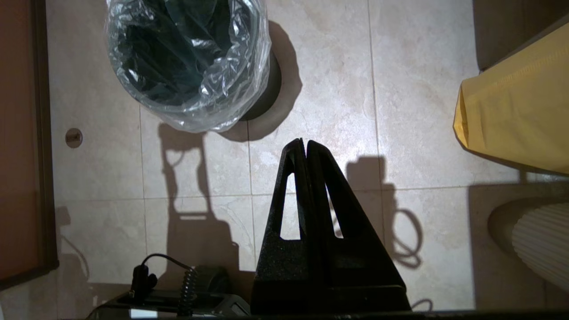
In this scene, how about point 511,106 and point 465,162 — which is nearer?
point 511,106

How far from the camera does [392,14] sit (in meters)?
0.628

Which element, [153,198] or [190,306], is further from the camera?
[153,198]

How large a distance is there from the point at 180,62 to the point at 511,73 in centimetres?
56.8

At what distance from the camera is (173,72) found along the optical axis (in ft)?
1.817

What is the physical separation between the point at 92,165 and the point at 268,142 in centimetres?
52.7

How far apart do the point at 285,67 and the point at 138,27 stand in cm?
32.4

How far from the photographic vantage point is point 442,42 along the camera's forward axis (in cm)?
60.9

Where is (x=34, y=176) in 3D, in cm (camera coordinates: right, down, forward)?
(-71.5, 4.3, 80.9)

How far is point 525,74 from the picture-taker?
395 millimetres

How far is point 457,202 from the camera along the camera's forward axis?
0.613 m

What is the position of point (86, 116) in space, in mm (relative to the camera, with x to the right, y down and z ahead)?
(-574, -128, 819)

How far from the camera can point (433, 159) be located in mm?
621

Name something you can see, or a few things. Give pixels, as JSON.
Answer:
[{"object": "coiled cable", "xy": [186, 284]}]

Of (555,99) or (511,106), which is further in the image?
(511,106)

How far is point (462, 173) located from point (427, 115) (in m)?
0.143

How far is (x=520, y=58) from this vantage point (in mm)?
412

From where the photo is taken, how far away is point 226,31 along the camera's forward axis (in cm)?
51.6
